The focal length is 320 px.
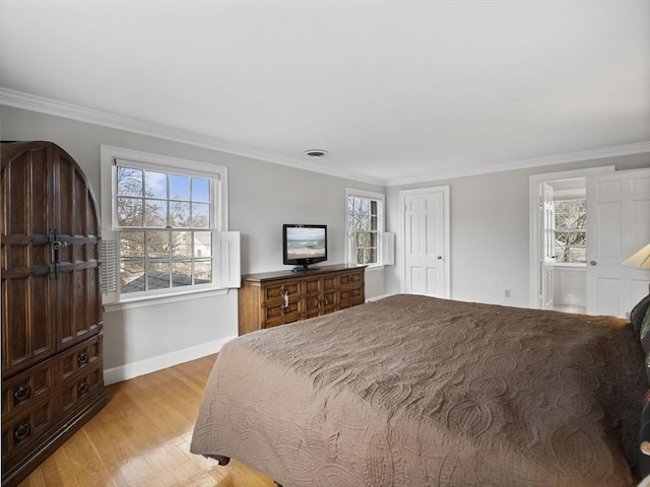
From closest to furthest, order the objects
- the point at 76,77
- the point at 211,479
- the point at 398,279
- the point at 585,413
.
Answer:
the point at 585,413 → the point at 211,479 → the point at 76,77 → the point at 398,279

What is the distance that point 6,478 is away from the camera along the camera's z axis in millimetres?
1623

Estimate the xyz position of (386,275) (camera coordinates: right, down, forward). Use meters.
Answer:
(1.19, 0.62, 6.28)

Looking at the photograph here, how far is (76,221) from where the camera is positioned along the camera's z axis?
2.25 m

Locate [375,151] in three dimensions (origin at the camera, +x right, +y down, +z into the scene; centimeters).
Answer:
(65, -118, 417)

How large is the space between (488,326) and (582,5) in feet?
5.80

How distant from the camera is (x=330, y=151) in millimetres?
4148

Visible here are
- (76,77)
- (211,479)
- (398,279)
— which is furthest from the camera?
(398,279)

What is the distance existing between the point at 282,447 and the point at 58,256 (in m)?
1.83

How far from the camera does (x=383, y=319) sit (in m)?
2.27

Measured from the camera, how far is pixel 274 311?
365 cm

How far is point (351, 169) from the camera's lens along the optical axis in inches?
206

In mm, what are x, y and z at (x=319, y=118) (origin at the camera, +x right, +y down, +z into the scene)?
(-52, -1162, 3006)

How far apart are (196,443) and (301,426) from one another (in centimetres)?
81

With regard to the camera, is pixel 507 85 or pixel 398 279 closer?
pixel 507 85

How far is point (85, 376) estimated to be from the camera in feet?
7.66

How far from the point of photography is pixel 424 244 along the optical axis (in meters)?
5.82

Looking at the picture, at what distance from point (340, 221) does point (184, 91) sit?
3290 mm

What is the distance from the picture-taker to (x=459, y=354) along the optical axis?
1.57 m

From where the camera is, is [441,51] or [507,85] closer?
[441,51]

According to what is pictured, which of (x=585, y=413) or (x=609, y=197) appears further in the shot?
(x=609, y=197)

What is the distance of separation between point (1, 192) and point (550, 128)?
14.5 ft

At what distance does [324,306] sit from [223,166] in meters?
2.14
